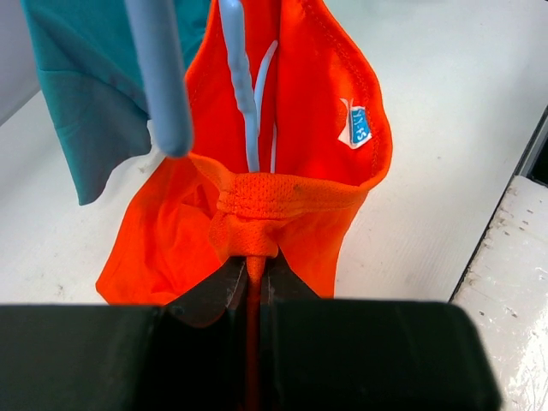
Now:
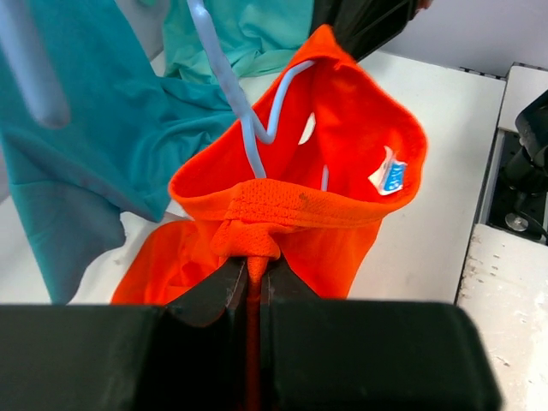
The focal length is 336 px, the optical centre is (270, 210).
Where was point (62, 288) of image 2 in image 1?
[88, 188]
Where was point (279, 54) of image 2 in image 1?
out of view
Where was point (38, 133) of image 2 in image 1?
[64, 15]
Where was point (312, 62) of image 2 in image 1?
out of view
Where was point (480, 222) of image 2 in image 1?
[521, 174]
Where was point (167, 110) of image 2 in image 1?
[201, 14]
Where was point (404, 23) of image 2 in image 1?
moved
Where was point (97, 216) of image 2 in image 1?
[123, 118]
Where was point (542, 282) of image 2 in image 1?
out of view
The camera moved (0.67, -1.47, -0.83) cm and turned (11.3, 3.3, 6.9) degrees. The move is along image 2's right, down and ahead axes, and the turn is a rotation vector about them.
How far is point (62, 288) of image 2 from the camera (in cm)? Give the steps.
In image 1: (88, 188)
Lens distortion: small
Corrected for the turn = (88, 188) rotated by (-11.3, -3.3, -6.9) degrees = (62, 279)
Disparity in y = 279 − 288 = -9 px, too small to triangulate
Estimated depth ≈ 34.5 cm
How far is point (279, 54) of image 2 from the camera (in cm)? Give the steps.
In image 1: out of view, so can't triangulate
Estimated depth ≈ 67.2 cm
